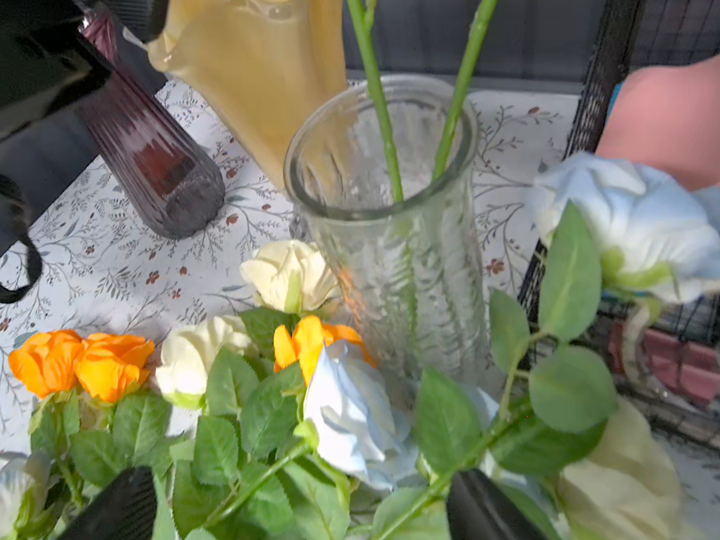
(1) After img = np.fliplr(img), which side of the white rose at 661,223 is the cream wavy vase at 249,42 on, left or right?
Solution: right
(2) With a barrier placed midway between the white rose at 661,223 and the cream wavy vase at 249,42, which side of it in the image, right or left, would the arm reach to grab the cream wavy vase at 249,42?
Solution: left
